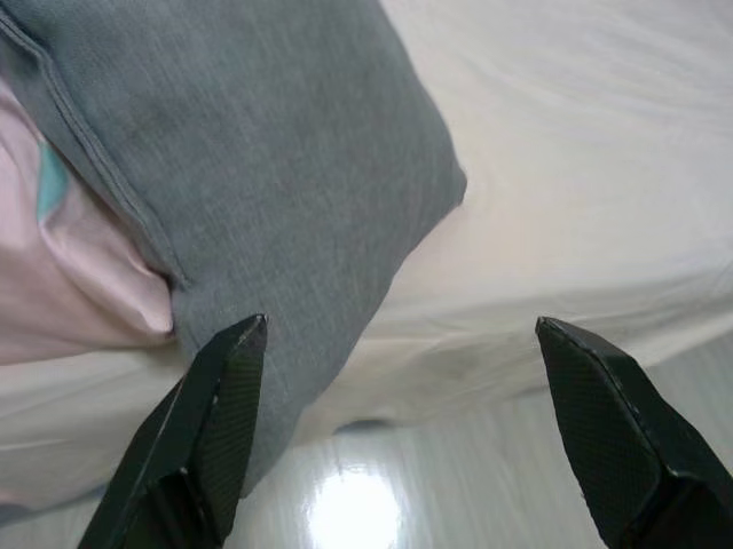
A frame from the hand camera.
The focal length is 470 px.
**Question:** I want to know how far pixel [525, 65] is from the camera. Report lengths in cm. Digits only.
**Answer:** 55.0

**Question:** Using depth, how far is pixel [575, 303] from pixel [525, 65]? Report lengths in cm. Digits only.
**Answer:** 30.8

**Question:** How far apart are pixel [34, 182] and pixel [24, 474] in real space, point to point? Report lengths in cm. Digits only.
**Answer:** 24.8

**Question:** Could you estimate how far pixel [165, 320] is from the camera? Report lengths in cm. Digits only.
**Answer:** 19.6

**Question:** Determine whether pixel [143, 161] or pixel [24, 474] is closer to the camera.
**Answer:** pixel [143, 161]

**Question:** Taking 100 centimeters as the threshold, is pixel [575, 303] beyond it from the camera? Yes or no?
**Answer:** no

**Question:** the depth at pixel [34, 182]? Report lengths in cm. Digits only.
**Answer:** 20.7

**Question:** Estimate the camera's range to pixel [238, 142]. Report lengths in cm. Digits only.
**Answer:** 17.6

